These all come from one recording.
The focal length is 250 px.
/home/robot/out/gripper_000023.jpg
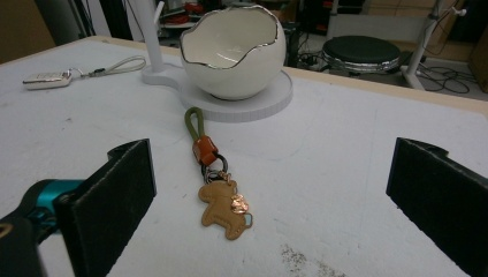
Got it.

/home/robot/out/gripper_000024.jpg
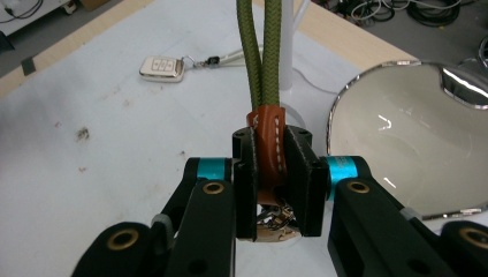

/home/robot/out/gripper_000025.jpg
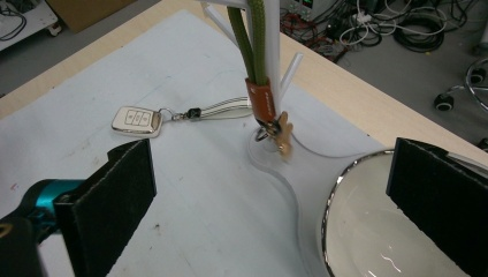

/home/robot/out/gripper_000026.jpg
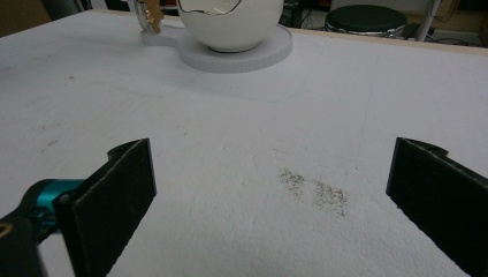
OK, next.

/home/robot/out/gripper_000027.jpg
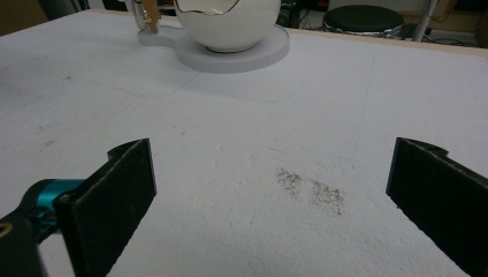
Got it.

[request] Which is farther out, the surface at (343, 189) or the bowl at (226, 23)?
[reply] The bowl at (226, 23)
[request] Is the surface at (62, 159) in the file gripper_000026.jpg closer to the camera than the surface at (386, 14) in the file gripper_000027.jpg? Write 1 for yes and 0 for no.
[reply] 1
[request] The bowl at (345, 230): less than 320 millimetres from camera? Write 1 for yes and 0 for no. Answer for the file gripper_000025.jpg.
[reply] 1
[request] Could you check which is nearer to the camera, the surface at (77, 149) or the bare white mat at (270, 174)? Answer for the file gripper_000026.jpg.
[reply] The bare white mat at (270, 174)
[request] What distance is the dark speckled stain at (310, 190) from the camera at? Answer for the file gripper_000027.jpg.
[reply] 178 millimetres
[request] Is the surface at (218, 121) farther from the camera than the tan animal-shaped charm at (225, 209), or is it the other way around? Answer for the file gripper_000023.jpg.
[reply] The surface at (218, 121)
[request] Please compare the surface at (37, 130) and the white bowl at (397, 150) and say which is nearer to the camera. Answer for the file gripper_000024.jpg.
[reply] The white bowl at (397, 150)
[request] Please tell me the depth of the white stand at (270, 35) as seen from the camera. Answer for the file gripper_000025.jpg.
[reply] 154 millimetres
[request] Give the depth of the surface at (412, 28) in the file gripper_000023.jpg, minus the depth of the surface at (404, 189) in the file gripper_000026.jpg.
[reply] 1487 millimetres
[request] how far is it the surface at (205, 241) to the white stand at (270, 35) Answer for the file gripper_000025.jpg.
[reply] 208 millimetres
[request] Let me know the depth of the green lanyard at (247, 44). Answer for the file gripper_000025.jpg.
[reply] 154 millimetres
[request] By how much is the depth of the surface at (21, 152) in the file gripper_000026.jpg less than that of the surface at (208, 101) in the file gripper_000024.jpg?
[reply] 118 millimetres
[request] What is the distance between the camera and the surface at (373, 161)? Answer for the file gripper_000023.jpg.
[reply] 256 millimetres
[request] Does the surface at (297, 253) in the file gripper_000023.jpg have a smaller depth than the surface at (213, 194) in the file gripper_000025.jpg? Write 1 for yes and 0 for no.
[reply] 1
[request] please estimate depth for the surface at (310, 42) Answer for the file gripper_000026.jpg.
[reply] 377 millimetres
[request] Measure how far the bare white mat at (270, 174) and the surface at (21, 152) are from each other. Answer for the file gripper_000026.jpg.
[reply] 227 millimetres
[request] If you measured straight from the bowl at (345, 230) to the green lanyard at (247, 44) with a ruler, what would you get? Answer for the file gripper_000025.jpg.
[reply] 181 millimetres
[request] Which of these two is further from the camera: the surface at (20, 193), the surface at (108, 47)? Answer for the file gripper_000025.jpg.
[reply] The surface at (108, 47)
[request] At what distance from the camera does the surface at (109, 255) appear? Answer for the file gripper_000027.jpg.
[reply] 64 millimetres
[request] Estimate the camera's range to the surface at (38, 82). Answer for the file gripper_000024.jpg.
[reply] 415 millimetres
